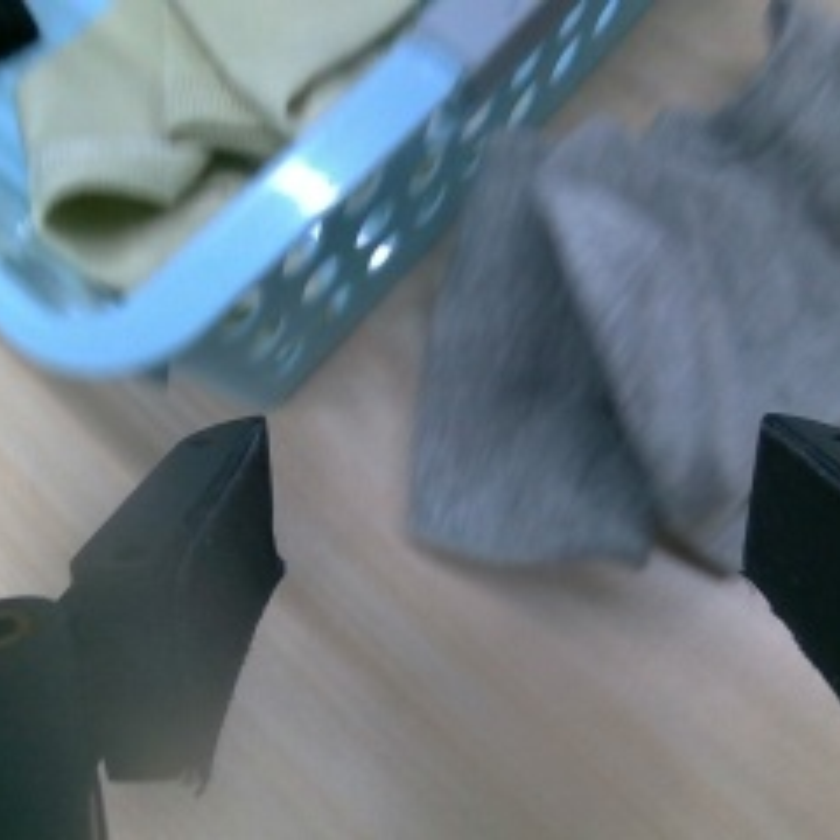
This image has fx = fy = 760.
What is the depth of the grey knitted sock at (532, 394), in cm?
17.4
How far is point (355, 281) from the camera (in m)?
0.159
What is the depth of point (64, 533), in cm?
18.0
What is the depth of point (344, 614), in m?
0.171
